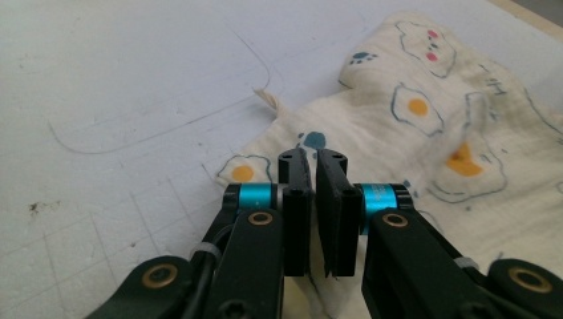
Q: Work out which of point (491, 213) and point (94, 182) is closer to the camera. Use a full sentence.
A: Between point (94, 182) and point (491, 213), the nearer to the camera turns out to be point (94, 182).
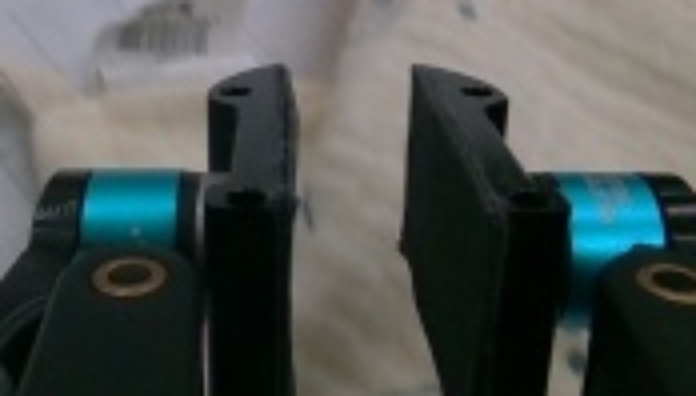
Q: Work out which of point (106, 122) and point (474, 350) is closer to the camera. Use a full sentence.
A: Between point (474, 350) and point (106, 122), the nearer to the camera turns out to be point (474, 350).
